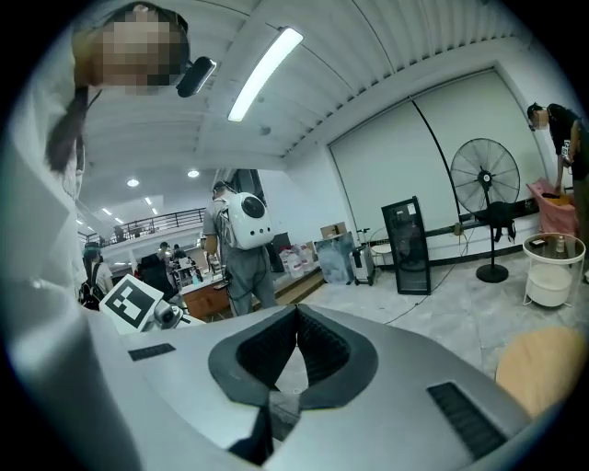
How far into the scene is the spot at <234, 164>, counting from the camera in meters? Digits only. 2.38
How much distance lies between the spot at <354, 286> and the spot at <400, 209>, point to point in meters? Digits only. 1.37
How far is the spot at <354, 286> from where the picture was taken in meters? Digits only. 2.06
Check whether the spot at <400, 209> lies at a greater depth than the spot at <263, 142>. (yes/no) No
